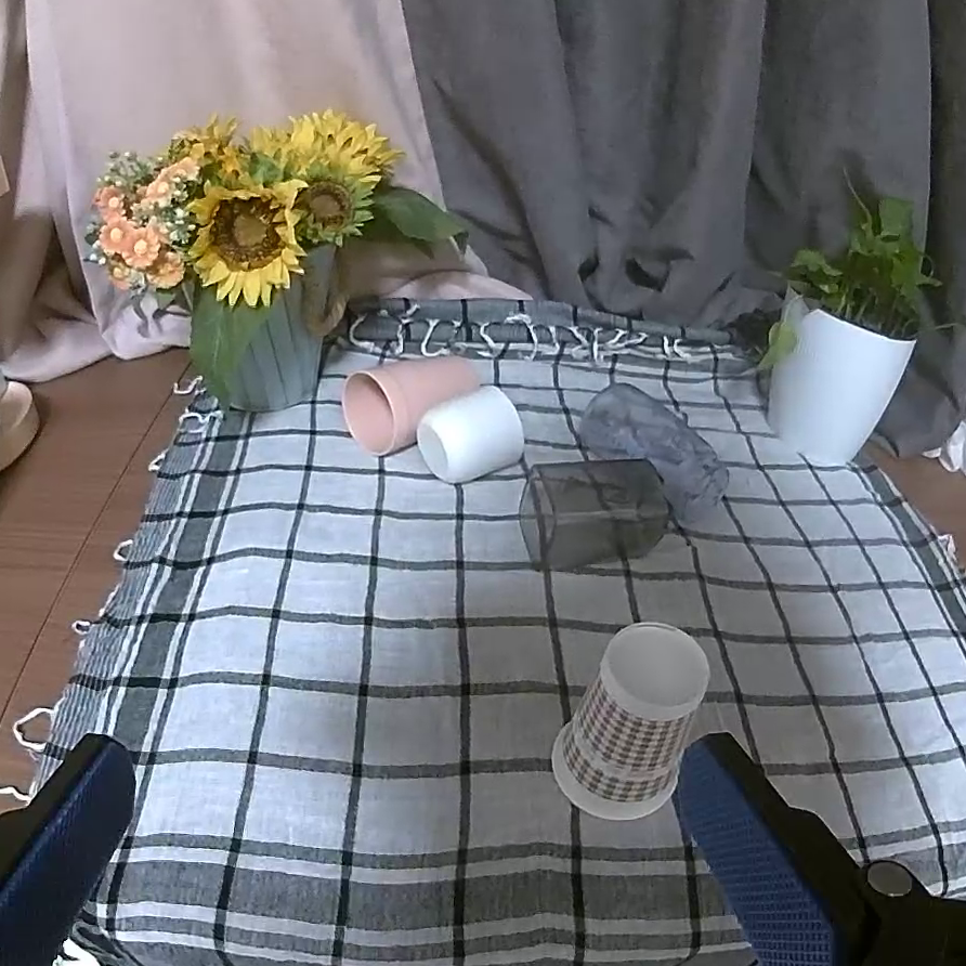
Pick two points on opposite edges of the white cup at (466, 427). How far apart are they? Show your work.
Real size ≈ 6.4 cm
Edges: (455, 397), (485, 474)
Size in the image = sqrt((485 - 455)^2 + (474 - 397)^2) = 83 px
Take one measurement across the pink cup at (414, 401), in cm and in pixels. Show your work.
Real size ≈ 12.0 cm
Edges: (344, 420), (478, 386)
Size in the image = sqrt((478 - 344)^2 + (420 - 386)^2) = 138 px
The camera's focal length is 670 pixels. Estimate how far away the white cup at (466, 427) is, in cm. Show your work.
Distance = focal length * real size / size in the image = 670 * 6.4 / 83 = 51.7 cm
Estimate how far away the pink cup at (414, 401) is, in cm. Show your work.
Distance = focal length * real size / size in the image = 670 * 12.0 / 138 = 58.3 cm
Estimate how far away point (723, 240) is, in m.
0.574
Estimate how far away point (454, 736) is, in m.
0.366
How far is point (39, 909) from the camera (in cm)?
7.2
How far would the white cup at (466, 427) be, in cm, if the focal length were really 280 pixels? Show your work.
Distance = focal length * real size / size in the image = 280 * 6.4 / 83 = 21.6 cm
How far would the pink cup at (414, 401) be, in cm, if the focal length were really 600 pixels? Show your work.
Distance = focal length * real size / size in the image = 600 * 12.0 / 138 = 52.2 cm
